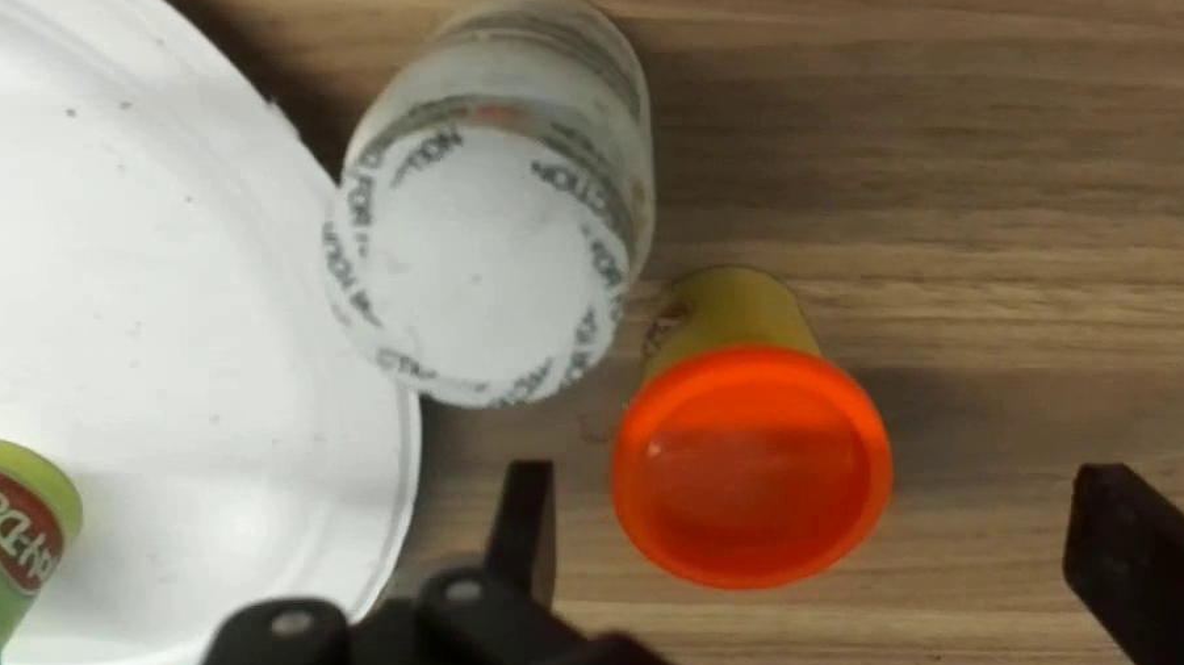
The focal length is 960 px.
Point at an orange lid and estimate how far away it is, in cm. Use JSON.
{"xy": [754, 451], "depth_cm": 17.5}
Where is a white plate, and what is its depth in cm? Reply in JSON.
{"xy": [59, 195], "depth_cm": 20.2}
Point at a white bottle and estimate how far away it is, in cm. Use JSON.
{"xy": [486, 237], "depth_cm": 12.0}
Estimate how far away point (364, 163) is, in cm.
11.8
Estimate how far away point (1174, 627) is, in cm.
13.0
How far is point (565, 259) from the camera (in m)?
0.122
